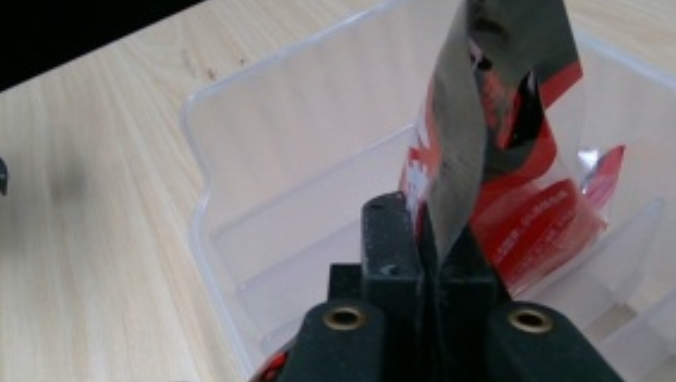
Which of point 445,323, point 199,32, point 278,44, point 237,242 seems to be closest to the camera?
point 445,323

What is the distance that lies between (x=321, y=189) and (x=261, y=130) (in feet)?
0.13

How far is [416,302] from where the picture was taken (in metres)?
0.07

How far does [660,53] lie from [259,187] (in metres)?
0.24

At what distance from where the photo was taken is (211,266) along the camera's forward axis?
19.4 cm

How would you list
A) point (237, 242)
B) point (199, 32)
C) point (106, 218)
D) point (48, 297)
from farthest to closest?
point (199, 32) → point (106, 218) → point (48, 297) → point (237, 242)

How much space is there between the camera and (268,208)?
0.620 feet

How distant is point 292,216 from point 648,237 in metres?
0.12

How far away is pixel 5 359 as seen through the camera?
9.88 inches

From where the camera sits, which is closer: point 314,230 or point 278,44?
point 314,230

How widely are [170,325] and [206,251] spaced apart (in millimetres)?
62

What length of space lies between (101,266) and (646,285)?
0.837 feet

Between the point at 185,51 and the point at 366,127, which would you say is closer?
the point at 366,127

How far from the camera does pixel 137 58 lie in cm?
42.0

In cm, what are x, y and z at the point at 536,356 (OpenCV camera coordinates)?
(2.3, 2.0, 6.0)

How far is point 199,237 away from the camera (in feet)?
0.67

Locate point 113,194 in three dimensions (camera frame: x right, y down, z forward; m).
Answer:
(-0.134, 0.002, 0.314)

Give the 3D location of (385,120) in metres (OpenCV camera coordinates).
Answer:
(0.022, -0.032, 0.238)

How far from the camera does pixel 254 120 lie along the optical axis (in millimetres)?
209

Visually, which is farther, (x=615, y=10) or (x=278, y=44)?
(x=278, y=44)

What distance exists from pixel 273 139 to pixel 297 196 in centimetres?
3.6

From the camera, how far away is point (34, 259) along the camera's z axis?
29.2 centimetres

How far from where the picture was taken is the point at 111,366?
234 millimetres
